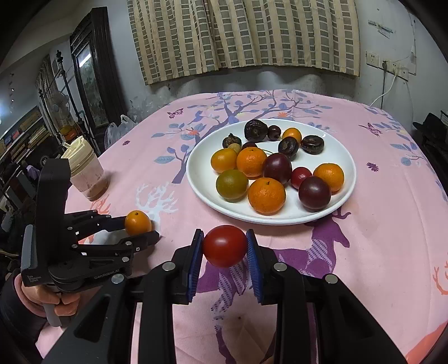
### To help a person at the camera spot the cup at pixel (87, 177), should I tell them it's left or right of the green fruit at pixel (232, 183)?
left

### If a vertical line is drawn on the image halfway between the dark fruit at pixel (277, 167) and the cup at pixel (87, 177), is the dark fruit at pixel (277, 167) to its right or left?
right

